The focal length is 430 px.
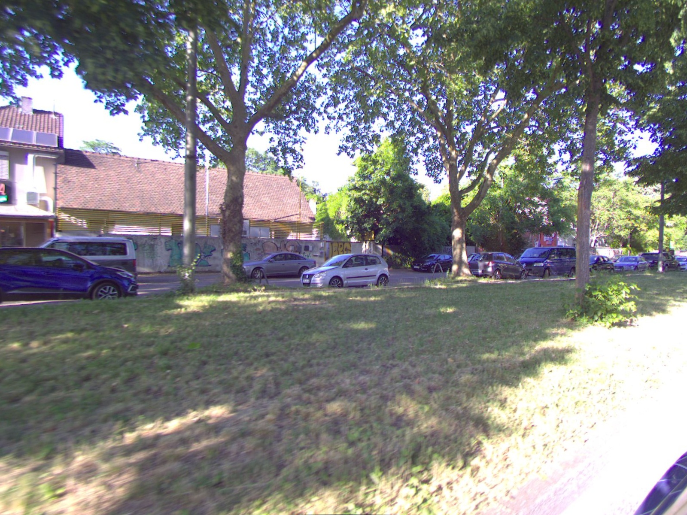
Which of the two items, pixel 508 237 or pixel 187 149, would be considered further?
pixel 508 237

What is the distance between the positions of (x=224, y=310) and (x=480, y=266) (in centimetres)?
1641

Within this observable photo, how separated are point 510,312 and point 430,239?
79.5 ft

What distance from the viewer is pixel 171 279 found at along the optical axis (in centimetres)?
2147

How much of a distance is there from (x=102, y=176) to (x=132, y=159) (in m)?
2.61

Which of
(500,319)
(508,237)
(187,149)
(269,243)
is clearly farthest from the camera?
(508,237)

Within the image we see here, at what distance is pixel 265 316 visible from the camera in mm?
7606

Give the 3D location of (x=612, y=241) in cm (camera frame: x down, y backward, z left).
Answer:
(-235, -6491, -4115)

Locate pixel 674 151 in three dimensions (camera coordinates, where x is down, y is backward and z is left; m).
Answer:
(-3.71, -15.43, -12.05)

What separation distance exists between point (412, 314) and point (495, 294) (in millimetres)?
4505

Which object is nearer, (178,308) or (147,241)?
(178,308)

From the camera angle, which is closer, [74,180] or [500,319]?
[500,319]

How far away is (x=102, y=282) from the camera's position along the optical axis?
11649 mm

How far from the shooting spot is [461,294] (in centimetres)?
1125

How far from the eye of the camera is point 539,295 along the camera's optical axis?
11862mm

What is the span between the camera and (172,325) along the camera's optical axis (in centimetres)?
666

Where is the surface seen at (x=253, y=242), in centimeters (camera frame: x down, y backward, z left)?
(-90, -2667, 563)

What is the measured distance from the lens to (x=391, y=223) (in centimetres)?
3077

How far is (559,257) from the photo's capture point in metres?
24.8

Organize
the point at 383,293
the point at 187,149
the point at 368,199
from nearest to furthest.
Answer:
1. the point at 187,149
2. the point at 383,293
3. the point at 368,199

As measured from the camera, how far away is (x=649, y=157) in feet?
52.9

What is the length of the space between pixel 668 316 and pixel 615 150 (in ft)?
43.7

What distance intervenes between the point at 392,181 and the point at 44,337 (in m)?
28.0
